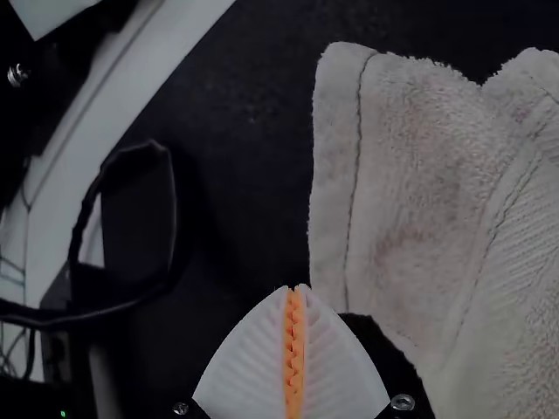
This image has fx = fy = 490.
Tell me: the towel @ (x=419, y=192) or the point at (x=297, y=72), which is nearer the camera? Tell me briefly.
The towel @ (x=419, y=192), by the look of it.

What is the Euclidean distance between the point at (x=100, y=374) and the towel @ (x=419, y=192) in millimetres? Tell me briefly.
Roughly 293 mm in a straight line.

Which sits closer to the camera, the point at (x=355, y=168) or the point at (x=46, y=202), in this frame? Answer in a sentence.
That would be the point at (x=355, y=168).

Could you estimate how far the point at (x=267, y=292) is from the camera in millimetres? Tell me briefly.
Roughly 245 mm from the viewpoint.

Work out how far the point at (x=169, y=164) is from the point at (x=513, y=168). (in millimetres) Answer in a sentence.
My estimate is 255 mm.

What depth would a depth sensor at the camera report for the point at (x=513, y=168) in millimetres? Answer in a sentence.
The point at (x=513, y=168) sits about 115 mm away.

